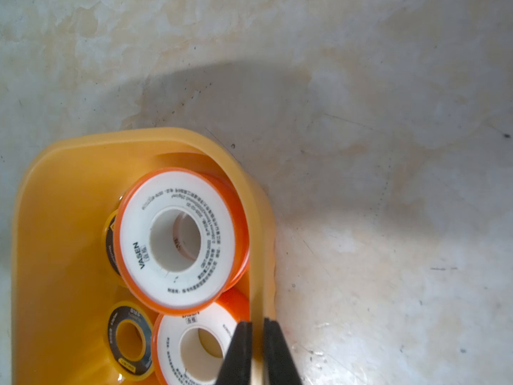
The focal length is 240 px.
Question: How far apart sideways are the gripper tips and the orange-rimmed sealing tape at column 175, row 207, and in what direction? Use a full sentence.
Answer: The left-right offset of the orange-rimmed sealing tape at column 175, row 207 with respect to the end effector is 39 millimetres left.

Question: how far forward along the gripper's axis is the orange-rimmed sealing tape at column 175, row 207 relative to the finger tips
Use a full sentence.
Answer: The along-axis distance from the fingertips to the orange-rimmed sealing tape at column 175, row 207 works out to 47 millimetres.

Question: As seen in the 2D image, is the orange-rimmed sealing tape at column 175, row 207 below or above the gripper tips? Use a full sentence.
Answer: In the 2D image, the orange-rimmed sealing tape at column 175, row 207 is above the gripper tips.

